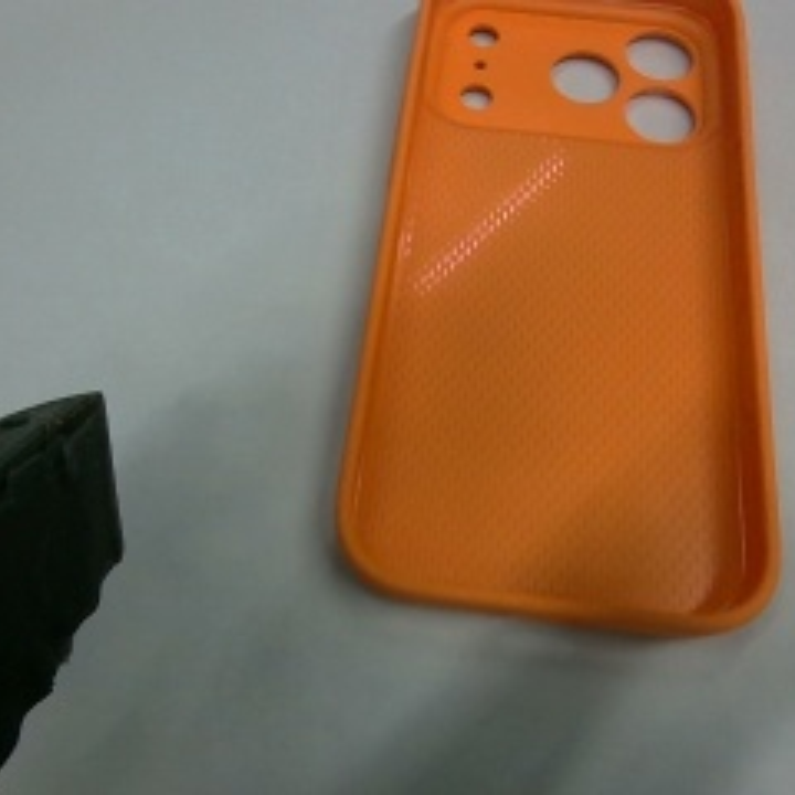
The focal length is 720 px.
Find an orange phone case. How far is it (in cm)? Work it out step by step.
Pixel: (558, 472)
Edges: (372, 316), (760, 316)
Apparent span = 760 - 372 = 388 px
Actual span ≈ 7.8 cm
Distance from the camera = focal length * actual span / apparent span = 720 * 7.8 / 388 = 14.5 cm
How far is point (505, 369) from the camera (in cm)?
14.3
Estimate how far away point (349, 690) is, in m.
0.121
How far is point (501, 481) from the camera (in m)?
0.134
